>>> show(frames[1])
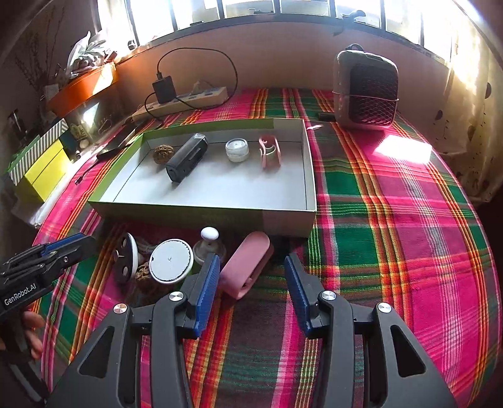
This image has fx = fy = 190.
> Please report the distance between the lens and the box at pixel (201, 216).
14.8 centimeters.
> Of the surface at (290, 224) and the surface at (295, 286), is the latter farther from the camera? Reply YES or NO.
NO.
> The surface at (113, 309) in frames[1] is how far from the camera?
6.1 centimeters.
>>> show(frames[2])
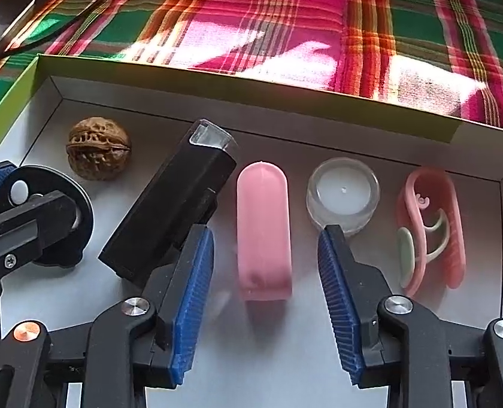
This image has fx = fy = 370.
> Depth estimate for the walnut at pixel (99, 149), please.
14.4 centimeters.
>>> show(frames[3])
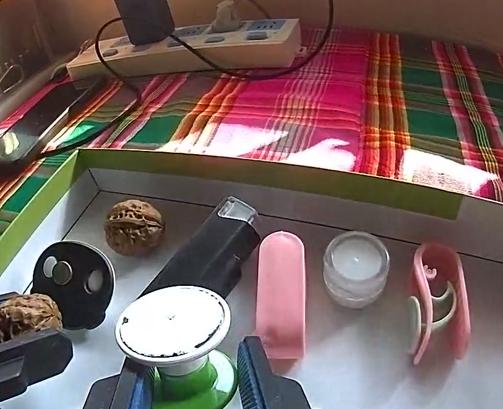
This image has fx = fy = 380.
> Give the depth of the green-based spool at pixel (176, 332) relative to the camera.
9.8 centimeters.
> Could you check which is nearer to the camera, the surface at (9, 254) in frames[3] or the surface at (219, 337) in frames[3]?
The surface at (219, 337) in frames[3].
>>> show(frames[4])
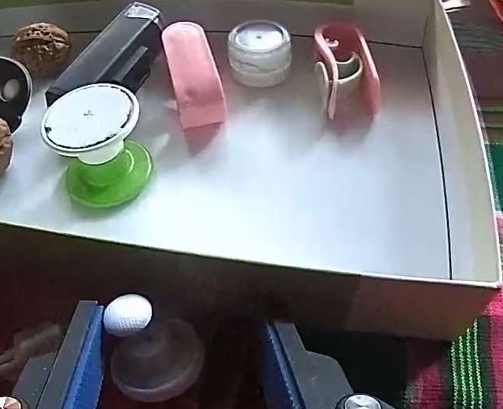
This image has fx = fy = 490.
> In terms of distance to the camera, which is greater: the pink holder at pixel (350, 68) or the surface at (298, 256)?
The pink holder at pixel (350, 68).
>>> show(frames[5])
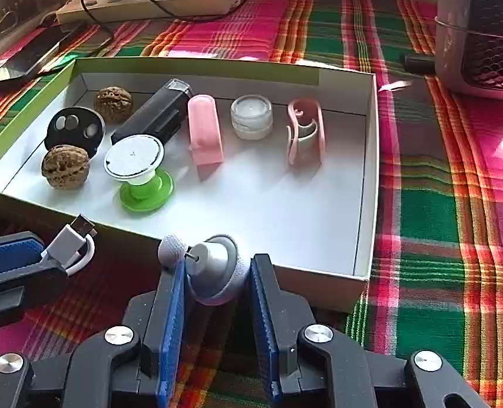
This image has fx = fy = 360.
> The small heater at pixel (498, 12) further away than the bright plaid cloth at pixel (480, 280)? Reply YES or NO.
YES.
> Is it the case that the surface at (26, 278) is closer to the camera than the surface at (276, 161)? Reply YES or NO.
YES.
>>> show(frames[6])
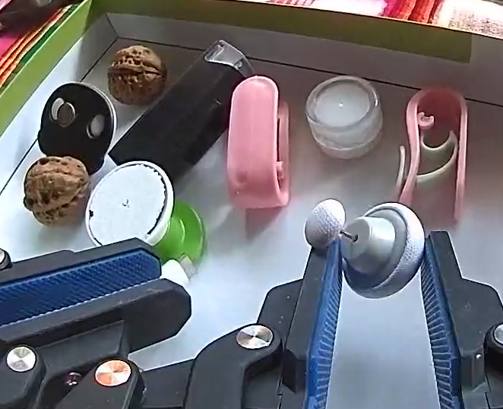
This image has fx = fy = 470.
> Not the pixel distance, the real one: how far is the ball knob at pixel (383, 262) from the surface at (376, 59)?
9.7 centimeters.
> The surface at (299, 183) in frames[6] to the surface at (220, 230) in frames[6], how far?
3.4 centimeters.
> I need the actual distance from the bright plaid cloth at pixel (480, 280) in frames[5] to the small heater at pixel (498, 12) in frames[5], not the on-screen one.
19.0 centimeters.
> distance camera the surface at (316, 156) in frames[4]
17.9 centimeters.
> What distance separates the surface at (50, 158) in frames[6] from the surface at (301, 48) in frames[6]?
11.8 centimeters.
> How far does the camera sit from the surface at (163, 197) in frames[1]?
20.3 centimeters.
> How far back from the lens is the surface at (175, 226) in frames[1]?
16.9 centimeters.
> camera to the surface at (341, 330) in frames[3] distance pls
14.3 centimeters.
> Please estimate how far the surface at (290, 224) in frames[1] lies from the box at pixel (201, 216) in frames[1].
6.8 centimeters.
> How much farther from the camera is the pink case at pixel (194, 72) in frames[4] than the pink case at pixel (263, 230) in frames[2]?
5.5 centimeters.
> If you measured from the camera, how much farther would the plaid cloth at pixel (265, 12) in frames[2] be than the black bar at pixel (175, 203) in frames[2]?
8.9 centimeters.
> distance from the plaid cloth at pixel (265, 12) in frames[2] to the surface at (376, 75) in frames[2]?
8.8 centimeters.
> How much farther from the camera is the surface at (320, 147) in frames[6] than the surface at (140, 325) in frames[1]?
11.2 centimeters.
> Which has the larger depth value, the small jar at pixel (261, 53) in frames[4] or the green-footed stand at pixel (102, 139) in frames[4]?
The small jar.
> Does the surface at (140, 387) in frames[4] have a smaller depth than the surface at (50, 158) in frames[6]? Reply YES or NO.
YES.
